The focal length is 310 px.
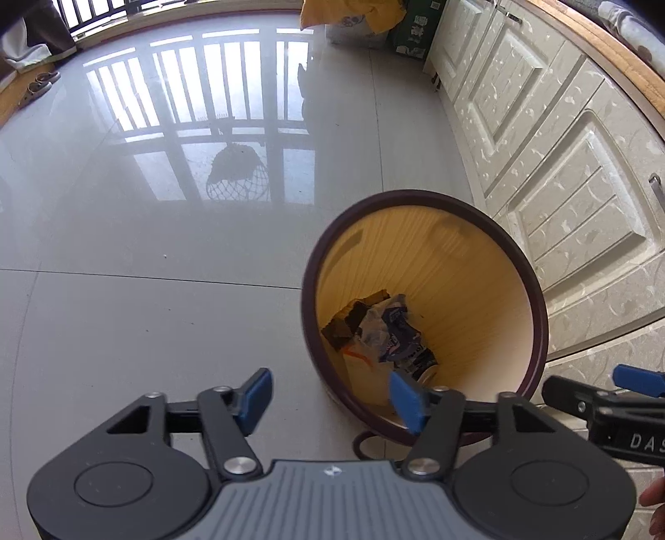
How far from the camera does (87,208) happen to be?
553 millimetres

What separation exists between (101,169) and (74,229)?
19.0 cm

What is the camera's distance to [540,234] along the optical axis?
39.3cm

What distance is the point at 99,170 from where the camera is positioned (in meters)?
0.594

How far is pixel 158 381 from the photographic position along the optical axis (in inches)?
17.84

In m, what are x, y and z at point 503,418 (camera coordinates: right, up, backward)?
(0.050, -0.034, -0.076)

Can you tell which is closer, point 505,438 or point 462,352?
point 505,438

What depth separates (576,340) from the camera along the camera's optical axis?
308 millimetres

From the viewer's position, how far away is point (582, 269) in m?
0.302

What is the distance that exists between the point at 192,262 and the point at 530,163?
2.061ft

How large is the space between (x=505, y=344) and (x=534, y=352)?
5.4 cm

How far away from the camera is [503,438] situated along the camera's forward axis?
0.214 ft

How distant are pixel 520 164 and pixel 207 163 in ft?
2.134

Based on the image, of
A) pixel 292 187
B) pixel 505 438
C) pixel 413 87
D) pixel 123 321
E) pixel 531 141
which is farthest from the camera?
pixel 413 87

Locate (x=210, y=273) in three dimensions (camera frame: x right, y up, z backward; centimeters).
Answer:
(-21.9, 5.3, -52.9)

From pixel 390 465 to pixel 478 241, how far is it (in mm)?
320

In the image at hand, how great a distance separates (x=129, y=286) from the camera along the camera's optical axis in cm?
50.3

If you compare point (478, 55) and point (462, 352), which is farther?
point (478, 55)

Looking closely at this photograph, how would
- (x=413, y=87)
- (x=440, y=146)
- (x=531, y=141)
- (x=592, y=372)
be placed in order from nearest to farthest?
(x=592, y=372) → (x=531, y=141) → (x=440, y=146) → (x=413, y=87)

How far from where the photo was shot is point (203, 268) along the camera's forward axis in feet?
1.743

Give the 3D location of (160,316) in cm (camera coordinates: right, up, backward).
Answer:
(-30.5, -2.4, -49.1)

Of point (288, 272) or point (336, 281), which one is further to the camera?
point (288, 272)

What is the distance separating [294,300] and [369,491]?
48.2 centimetres
